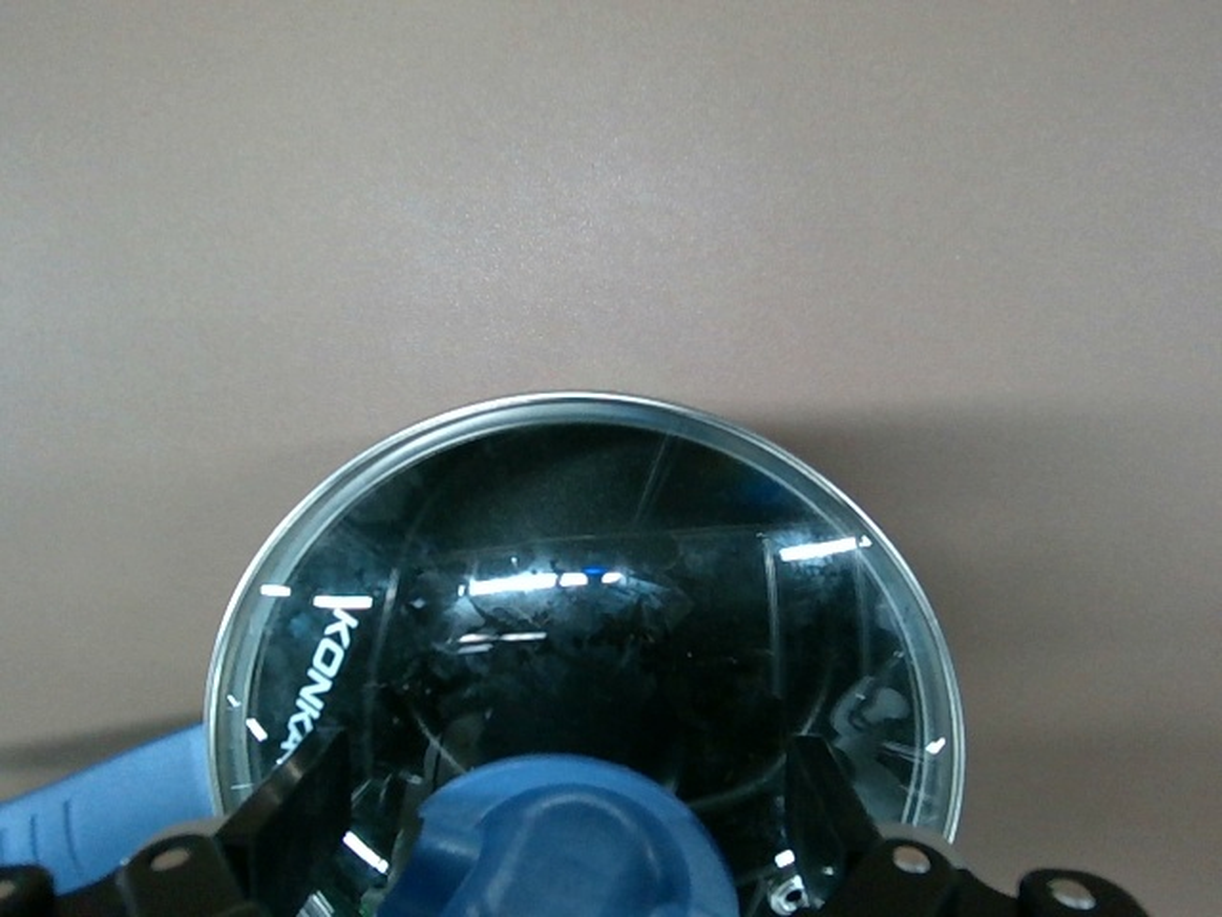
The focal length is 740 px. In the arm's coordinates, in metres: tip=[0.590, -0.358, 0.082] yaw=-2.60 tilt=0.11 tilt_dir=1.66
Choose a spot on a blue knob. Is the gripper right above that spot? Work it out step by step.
Blue knob: at (575, 851)
Where the gripper would land: (570, 746)
Offset right in the image ≈ 0.006 m
Offset up in the image ≈ 0.006 m (measured parallel to the ground, though from here the point appears below the landing spot)
Image right, in the arm's axes = (cos(yaw), sin(yaw)) = (cos(-2.60), sin(-2.60)) = (-0.857, -0.516)
Image up, in the arm's axes = (-sin(yaw), cos(yaw)) = (0.516, -0.857)
Move = offset right · image right + offset up · image up = 0.006 · (-0.857, -0.516) + 0.006 · (0.516, -0.857) = (-0.002, -0.008) m
New position = tip + move = (0.590, -0.358) + (-0.002, -0.008) = (0.588, -0.366) m
Length of the move = √((-0.002)² + (-0.008)²) = 0.008 m
Lined up (within 0.02 m)? 0.008 < 0.02, so yes
